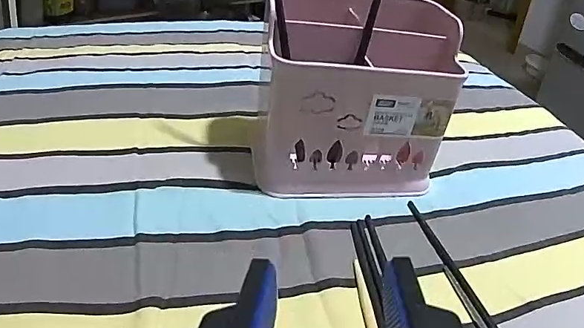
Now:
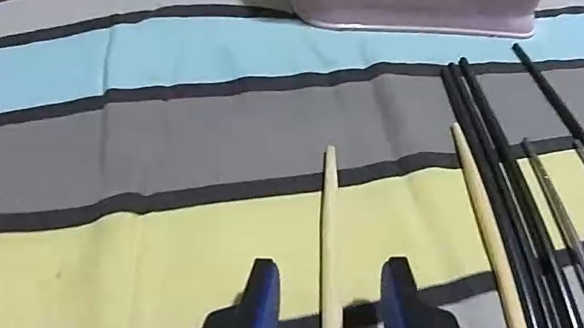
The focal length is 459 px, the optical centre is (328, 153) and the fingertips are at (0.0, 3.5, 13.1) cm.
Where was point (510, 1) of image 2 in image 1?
[407, 171]
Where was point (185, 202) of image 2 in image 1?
[189, 303]
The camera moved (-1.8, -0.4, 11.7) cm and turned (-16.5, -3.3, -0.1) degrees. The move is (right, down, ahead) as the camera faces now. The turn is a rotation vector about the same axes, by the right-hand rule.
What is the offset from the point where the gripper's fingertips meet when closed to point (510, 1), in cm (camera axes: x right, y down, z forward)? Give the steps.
Same point in image 1: (407, 171)
Lens distortion: too large to triangulate
Depth by eye ≈ 23.1 cm
Right of the camera ≈ 10.2 cm
Down from the camera ≈ -8.4 cm
Offset = (right, down, depth) − fingertips = (10.2, -8.4, 23.1) − (0.0, 3.5, 13.1) = (10.2, -11.9, 10.0) cm
Is that point where the fingertips would close? no
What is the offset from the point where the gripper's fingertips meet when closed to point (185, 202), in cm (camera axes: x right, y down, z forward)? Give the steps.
Same point in image 1: (189, 303)
Lens distortion: too large to triangulate
Depth by eye ≈ 15.0 cm
Right of the camera ≈ -4.9 cm
Down from the camera ≈ 1.7 cm
Offset = (right, down, depth) − fingertips = (-4.9, 1.7, 15.0) − (0.0, 3.5, 13.1) = (-4.9, -1.8, 1.9) cm
Is that point where the fingertips would close? no
